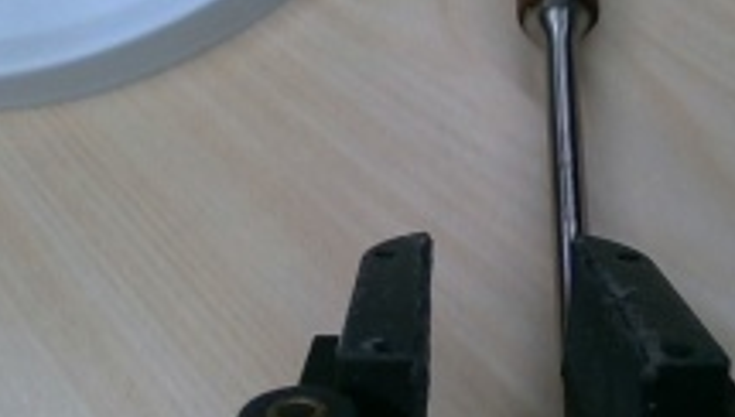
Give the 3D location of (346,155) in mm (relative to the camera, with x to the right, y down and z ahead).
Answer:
(-4, -12, 167)

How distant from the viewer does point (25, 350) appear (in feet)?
0.528

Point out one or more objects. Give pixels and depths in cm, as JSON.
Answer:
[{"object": "shaft", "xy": [565, 138], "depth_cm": 14.2}]

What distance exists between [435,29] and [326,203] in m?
0.050

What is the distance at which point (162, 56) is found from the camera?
0.597 feet

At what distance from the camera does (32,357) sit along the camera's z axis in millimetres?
160

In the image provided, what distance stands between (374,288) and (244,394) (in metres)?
0.073

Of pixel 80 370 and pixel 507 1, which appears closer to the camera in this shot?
pixel 80 370

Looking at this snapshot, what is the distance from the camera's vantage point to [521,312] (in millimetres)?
145

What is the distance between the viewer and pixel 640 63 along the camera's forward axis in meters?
0.164

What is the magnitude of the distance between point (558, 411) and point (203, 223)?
85 millimetres

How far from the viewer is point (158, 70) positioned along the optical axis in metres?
0.186

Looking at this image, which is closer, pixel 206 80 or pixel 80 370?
pixel 80 370

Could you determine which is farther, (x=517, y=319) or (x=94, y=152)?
(x=94, y=152)

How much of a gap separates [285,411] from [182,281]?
0.311ft

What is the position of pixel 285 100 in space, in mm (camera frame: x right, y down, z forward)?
(-19, -25, 176)

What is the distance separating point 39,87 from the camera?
18.2 centimetres

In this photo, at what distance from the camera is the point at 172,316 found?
0.519ft
